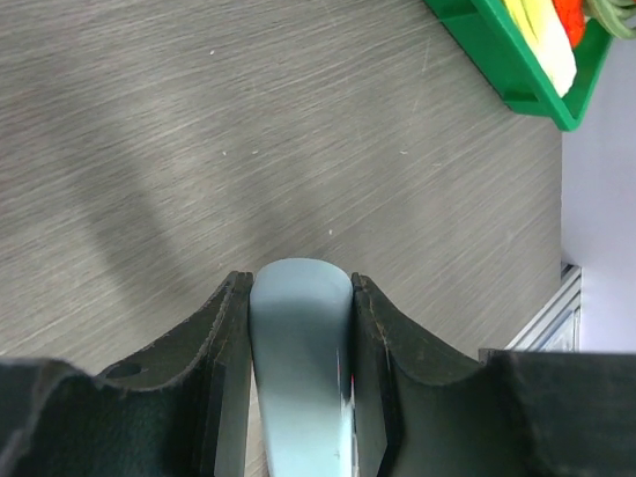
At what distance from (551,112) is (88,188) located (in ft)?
1.269

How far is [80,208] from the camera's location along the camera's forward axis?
0.231 m

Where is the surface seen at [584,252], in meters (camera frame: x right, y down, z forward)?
(0.394, 0.021, 0.674)

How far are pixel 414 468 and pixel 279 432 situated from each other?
3.20 inches

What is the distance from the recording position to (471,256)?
485 millimetres

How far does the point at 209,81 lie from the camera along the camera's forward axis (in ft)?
0.849

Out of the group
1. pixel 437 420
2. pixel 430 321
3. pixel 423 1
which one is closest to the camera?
pixel 437 420

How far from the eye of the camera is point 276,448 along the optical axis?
0.472 feet

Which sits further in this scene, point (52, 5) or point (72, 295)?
point (72, 295)

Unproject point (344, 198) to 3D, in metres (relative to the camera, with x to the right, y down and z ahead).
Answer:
(0.020, -0.031, 0.348)

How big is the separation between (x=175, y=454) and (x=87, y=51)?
21.7 cm

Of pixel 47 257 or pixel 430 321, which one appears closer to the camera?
pixel 47 257

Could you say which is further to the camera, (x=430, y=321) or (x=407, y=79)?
(x=430, y=321)

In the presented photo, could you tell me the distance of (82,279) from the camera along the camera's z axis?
0.241 m

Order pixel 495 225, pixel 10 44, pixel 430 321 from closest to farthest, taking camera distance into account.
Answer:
pixel 10 44
pixel 430 321
pixel 495 225

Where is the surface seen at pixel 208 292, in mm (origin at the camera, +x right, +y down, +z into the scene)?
(-70, 34, 292)

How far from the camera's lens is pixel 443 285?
18.25 inches

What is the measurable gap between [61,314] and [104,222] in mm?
53

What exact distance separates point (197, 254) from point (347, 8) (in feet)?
0.638

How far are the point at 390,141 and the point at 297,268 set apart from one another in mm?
261

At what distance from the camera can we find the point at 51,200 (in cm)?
22.2

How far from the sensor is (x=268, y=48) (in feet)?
0.909

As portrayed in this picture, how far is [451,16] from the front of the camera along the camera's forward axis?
0.343m
